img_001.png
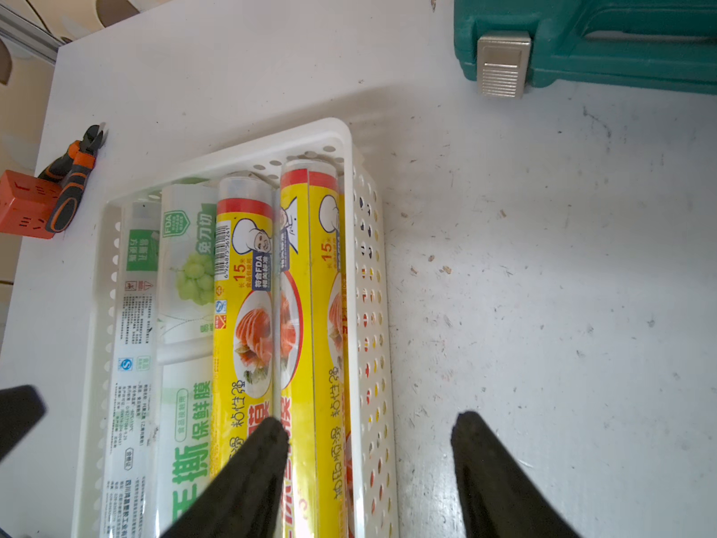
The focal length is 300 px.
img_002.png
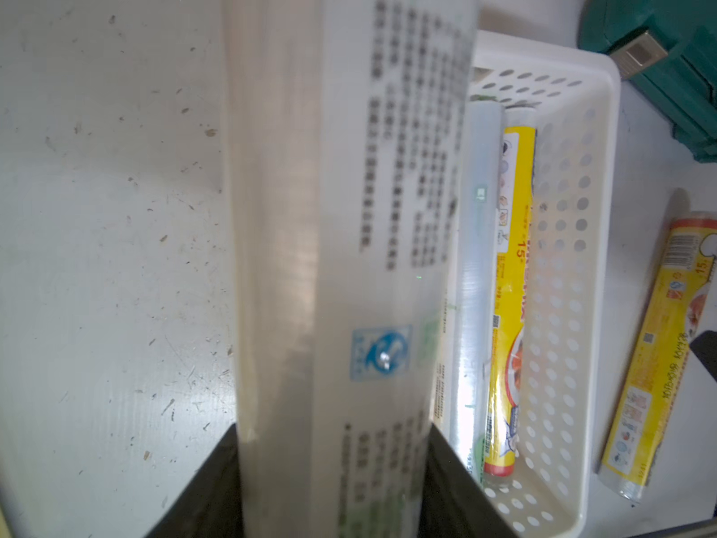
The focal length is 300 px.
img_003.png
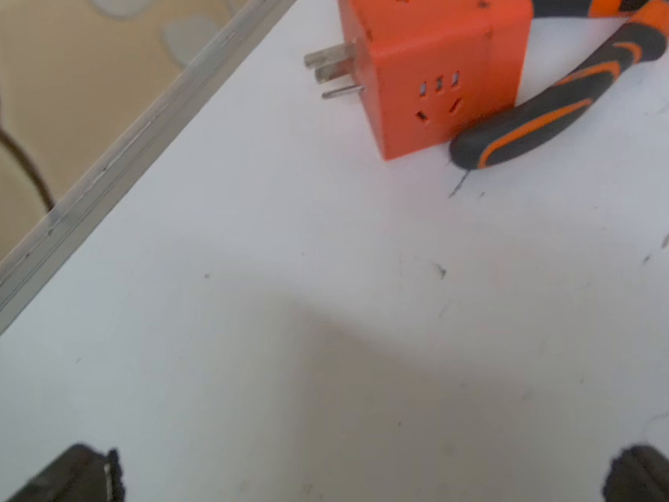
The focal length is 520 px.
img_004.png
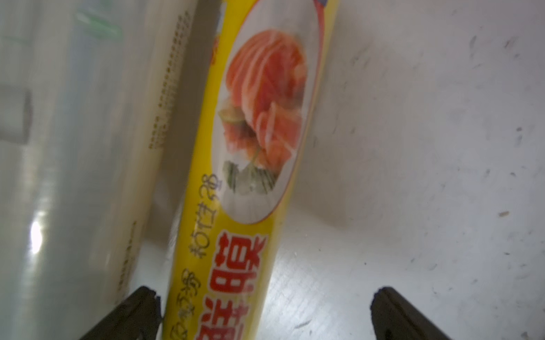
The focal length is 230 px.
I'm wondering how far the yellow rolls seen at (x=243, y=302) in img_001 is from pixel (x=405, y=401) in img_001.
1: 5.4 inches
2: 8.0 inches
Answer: 1
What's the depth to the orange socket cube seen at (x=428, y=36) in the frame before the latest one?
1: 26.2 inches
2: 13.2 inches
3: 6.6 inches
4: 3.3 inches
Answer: 3
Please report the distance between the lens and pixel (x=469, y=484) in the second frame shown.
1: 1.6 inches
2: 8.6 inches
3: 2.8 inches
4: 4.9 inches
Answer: 3
